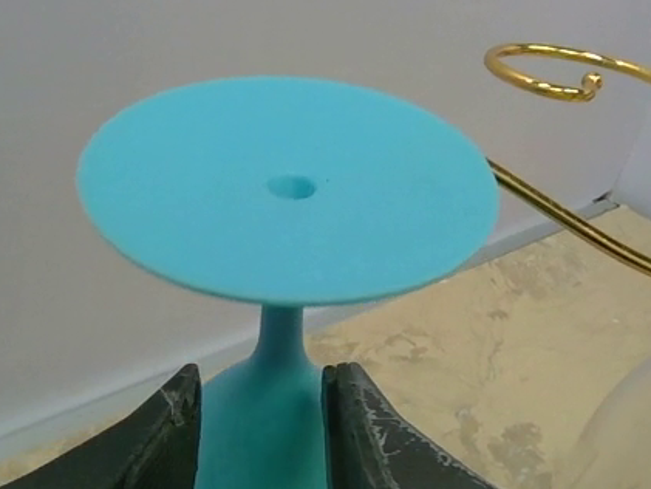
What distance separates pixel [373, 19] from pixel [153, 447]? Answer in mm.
450

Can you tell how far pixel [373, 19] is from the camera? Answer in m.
0.499

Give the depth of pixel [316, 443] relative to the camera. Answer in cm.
14.1

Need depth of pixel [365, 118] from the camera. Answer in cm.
13.0

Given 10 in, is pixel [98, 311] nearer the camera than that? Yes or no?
no

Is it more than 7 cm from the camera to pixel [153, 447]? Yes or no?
yes

